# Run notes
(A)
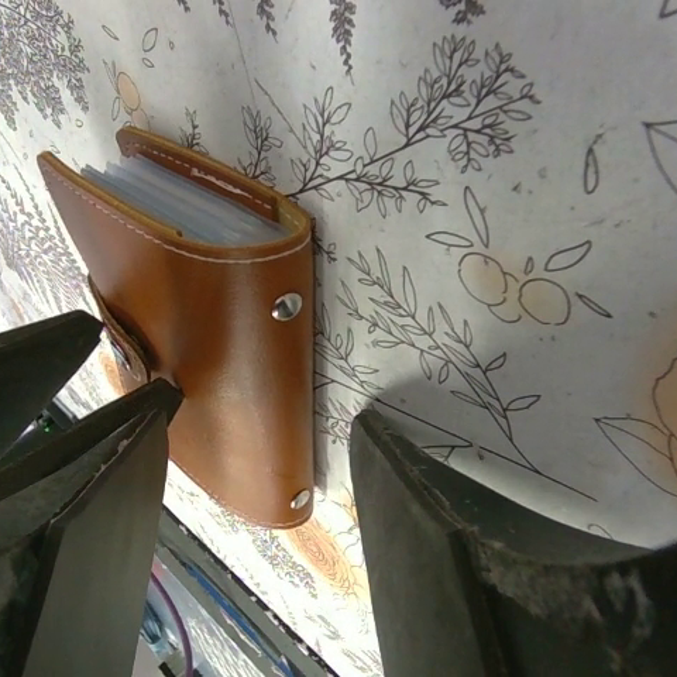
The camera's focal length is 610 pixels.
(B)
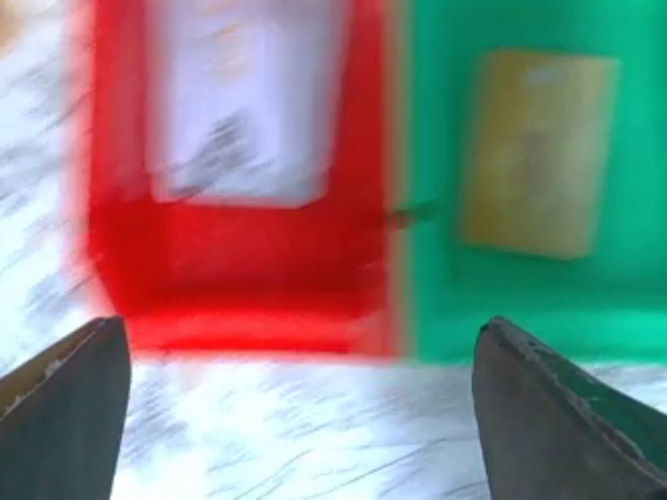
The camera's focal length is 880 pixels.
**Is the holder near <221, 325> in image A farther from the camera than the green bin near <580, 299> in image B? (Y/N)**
N.

